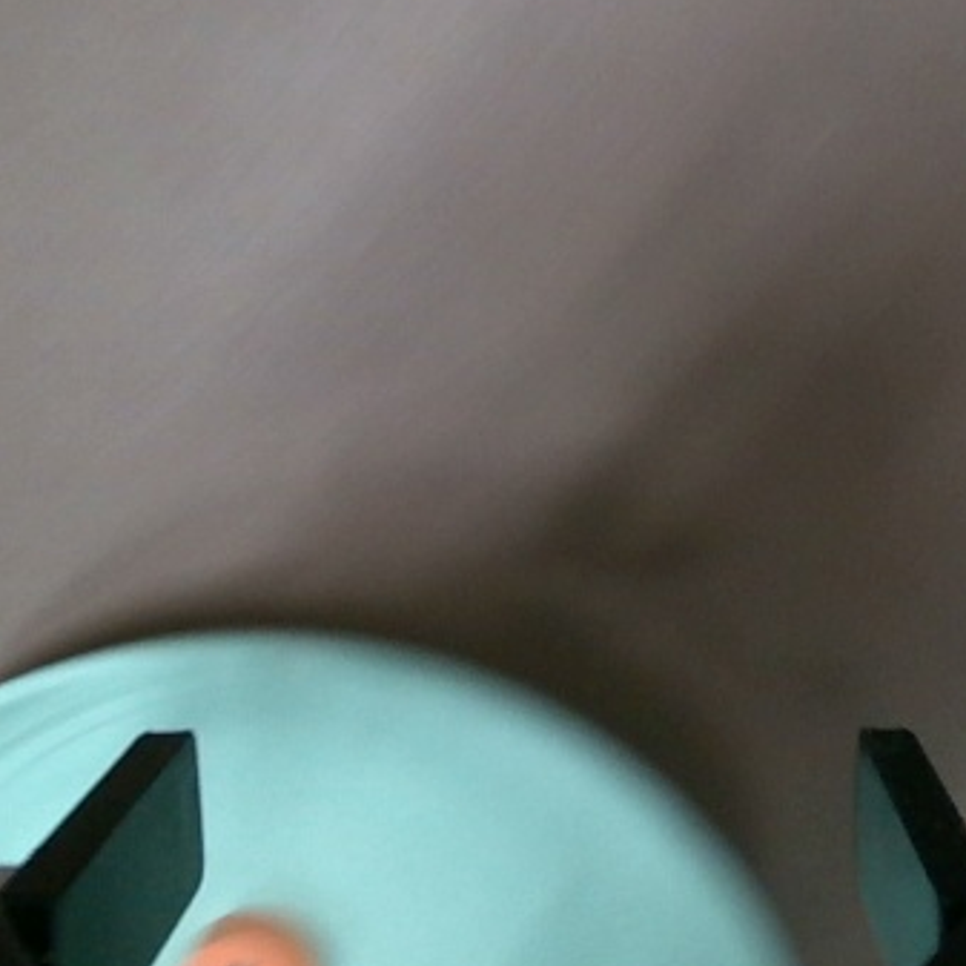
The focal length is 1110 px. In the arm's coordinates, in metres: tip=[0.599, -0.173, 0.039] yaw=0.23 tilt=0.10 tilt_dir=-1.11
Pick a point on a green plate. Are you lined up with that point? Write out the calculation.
Green plate: pixel (468, 849)
Going straight down, the gripper lands at: (541, 622)
Gap right in the image ≈ -0.015 m
Gap up in the image ≈ -0.040 m
Image right, in the arm's axes = (cos(yaw), sin(yaw)) = (cos(0.23), sin(0.23)) = (0.974, 0.228)
Image up, in the arm's axes = (-sin(yaw), cos(yaw)) = (-0.228, 0.974)
Move = gap right * image right + gap up * image up = -0.015 * (0.974, 0.228) + (-0.040) * (-0.228, 0.974) = (-0.005, -0.042) m
Goal = tip + move = (0.599, -0.173) + (-0.005, -0.042) = (0.594, -0.215) m
Distance to move = sqrt((-0.005)^2 + (-0.042)^2) = 0.042 m
Lined up (within 0.02 m)? 0.042 >= 0.02, so no
